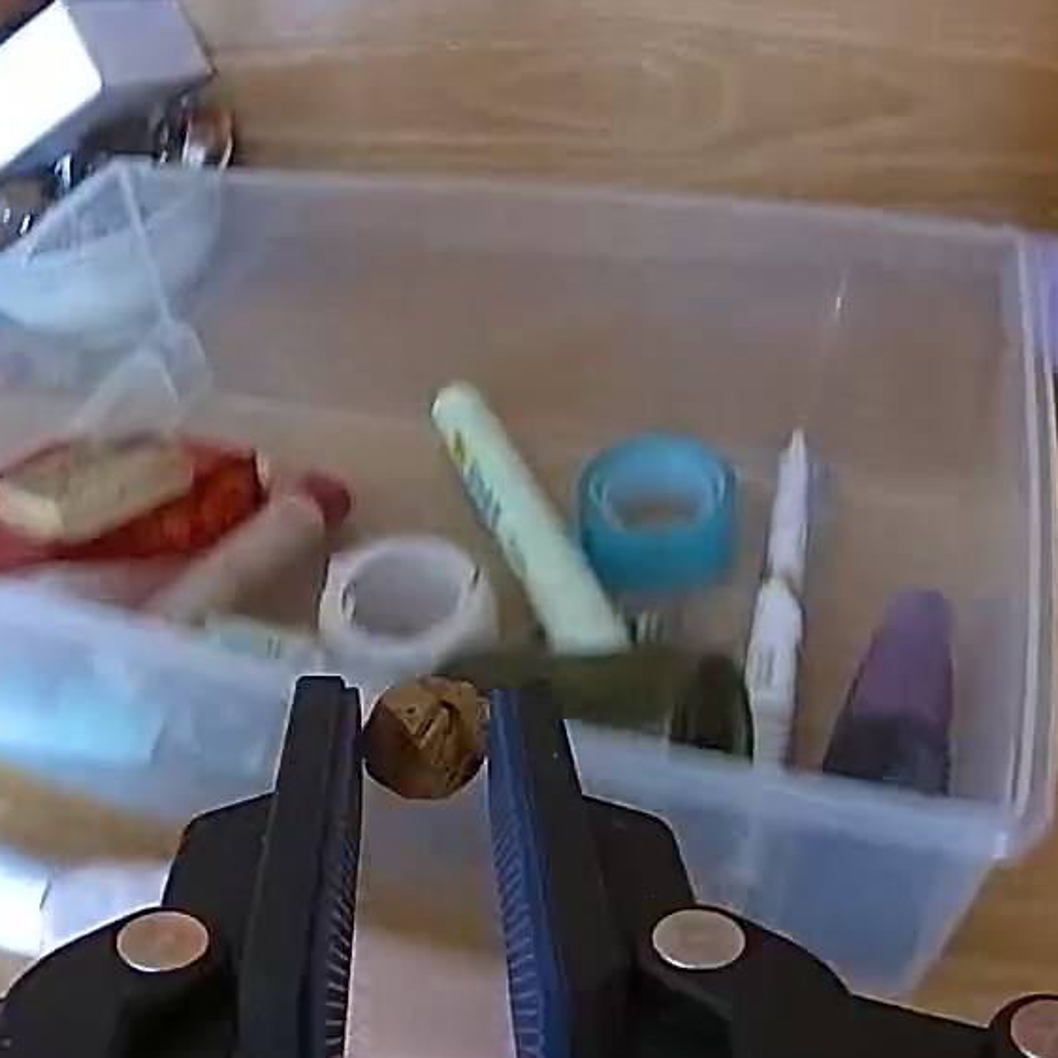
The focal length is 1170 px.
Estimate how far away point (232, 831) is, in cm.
9.5
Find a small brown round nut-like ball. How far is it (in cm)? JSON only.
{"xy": [426, 733], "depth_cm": 12.4}
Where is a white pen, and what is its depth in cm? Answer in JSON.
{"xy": [782, 607], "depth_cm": 24.6}
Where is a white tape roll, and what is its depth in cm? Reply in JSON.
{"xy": [405, 607], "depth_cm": 24.4}
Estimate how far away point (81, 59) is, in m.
0.339
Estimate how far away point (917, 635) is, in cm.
22.5
